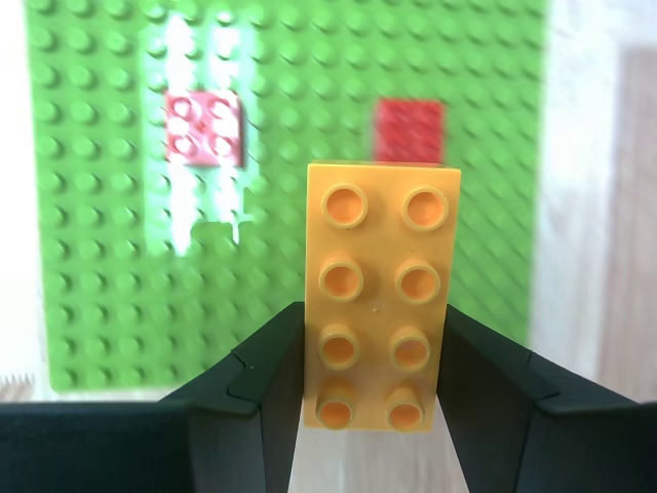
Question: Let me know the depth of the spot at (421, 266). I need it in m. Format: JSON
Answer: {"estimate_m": 0.087}

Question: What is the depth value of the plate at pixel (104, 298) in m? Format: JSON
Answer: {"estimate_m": 0.202}

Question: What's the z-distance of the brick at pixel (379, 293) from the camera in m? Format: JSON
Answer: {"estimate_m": 0.091}

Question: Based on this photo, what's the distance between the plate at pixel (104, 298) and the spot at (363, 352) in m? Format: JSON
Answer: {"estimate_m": 0.164}

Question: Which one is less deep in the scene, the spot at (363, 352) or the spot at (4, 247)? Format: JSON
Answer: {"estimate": "spot at (363, 352)"}

